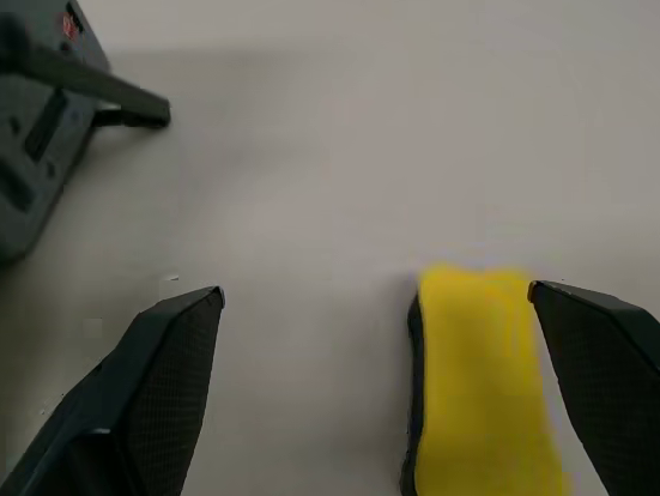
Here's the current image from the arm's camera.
Input: Checking: how far is the point at (657, 399) from my camera right now?
(a) 0.041 m (b) 0.064 m
Output: (b) 0.064 m
Input: Tell me the distance from the viewpoint to the eraser located at (483, 411).
(a) 0.068 m (b) 0.112 m
Output: (b) 0.112 m
Input: Tell me how far into the scene the point at (597, 454) sits, measured from the camera.
(a) 0.079 m (b) 0.378 m (c) 0.172 m
Output: (a) 0.079 m
